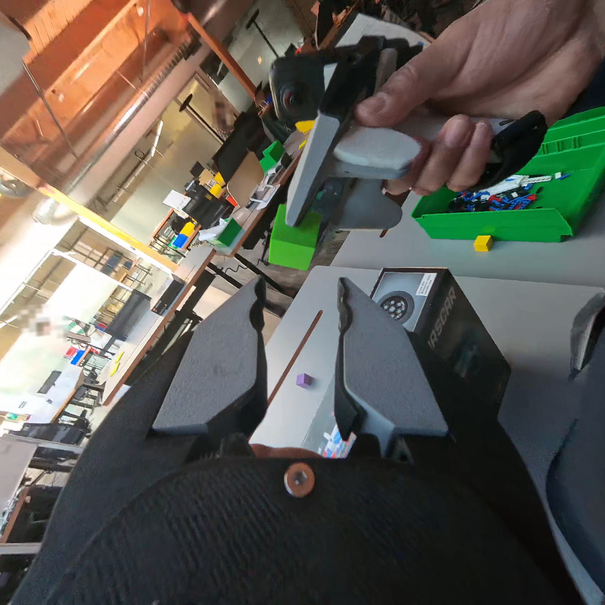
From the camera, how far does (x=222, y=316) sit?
0.328 feet

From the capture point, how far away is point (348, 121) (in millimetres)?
145

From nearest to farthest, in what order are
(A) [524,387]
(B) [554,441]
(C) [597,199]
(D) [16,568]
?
(B) [554,441]
(A) [524,387]
(C) [597,199]
(D) [16,568]

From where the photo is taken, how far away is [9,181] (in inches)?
169.86

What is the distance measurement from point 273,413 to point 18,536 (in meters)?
2.541

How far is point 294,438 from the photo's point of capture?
582 millimetres

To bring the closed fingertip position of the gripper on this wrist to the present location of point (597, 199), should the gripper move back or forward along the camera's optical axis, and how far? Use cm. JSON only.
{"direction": "forward", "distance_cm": 32.1}

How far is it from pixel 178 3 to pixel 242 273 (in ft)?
17.834

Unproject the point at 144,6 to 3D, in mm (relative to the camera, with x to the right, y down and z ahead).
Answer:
(-2897, -5433, 4663)

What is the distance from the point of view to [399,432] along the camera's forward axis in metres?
0.062

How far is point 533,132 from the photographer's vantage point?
0.478 feet

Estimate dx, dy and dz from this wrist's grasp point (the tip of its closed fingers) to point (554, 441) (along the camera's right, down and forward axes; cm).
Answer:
(30.9, 18.6, 15.9)

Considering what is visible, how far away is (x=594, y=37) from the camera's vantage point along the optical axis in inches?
5.17

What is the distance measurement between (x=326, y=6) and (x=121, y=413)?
306.6 centimetres

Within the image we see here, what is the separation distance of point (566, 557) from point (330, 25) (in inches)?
120.66

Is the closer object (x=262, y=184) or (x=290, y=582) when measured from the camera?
(x=290, y=582)

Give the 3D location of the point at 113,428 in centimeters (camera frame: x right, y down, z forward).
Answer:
(-4.6, 3.1, 6.2)

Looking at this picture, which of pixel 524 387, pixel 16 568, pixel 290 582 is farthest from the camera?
pixel 16 568

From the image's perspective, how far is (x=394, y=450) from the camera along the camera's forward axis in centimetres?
6.4

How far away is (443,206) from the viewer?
693mm

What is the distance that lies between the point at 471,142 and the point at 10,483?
301.5 centimetres

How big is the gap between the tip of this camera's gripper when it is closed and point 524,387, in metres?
0.395

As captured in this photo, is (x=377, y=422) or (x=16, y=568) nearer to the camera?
(x=377, y=422)

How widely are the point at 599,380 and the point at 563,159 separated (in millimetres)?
590

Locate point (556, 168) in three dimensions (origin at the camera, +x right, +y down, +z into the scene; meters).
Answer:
(0.546, -0.288, 0.547)

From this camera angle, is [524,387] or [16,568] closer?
[524,387]

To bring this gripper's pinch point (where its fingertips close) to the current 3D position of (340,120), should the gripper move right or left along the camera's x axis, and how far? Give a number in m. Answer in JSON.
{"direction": "right", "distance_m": 0.021}
